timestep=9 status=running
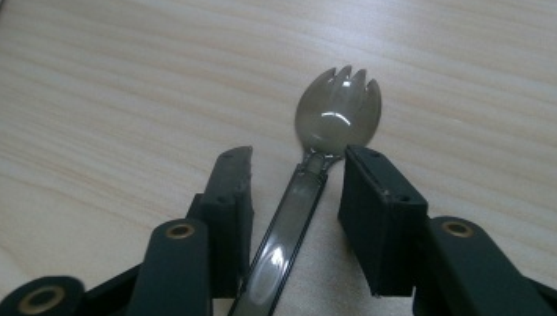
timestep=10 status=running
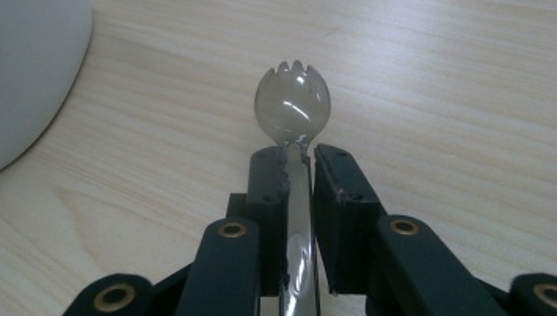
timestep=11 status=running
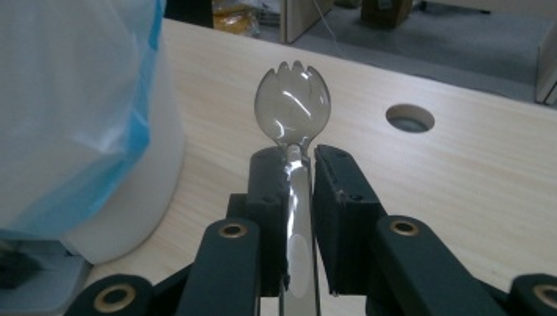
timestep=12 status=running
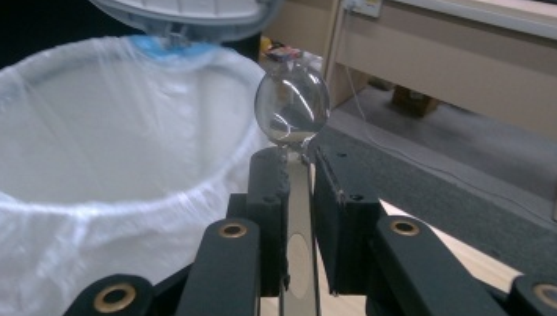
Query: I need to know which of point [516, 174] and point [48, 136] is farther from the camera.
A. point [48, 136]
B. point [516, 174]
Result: B.
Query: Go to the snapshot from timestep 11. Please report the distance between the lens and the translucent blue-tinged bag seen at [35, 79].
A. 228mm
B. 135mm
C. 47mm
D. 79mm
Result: B.
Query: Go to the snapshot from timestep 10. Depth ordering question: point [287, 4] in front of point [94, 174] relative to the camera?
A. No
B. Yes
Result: A.
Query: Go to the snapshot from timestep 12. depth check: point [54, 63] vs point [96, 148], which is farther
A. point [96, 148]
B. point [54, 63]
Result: A.
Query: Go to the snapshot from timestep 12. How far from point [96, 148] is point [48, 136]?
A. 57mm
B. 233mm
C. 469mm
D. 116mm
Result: A.
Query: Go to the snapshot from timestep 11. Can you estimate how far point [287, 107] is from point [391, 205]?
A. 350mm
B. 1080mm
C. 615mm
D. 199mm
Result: D.
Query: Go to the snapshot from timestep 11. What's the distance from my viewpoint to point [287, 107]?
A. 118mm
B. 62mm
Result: A.
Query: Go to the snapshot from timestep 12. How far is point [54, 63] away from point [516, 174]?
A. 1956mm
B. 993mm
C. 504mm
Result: A.
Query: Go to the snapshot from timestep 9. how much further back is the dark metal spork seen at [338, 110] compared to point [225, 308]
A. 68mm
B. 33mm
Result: B.
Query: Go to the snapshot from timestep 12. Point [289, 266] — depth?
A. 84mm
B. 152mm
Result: A.
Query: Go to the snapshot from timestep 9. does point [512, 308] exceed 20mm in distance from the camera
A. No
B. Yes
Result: B.
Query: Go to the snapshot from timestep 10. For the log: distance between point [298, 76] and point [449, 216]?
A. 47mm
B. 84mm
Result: B.
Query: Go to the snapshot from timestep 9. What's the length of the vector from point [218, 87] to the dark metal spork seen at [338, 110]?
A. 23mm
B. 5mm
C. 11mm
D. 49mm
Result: D.
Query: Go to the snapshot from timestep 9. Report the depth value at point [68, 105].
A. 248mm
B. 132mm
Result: B.
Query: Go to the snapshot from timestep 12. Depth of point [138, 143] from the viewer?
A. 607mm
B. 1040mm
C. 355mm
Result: C.
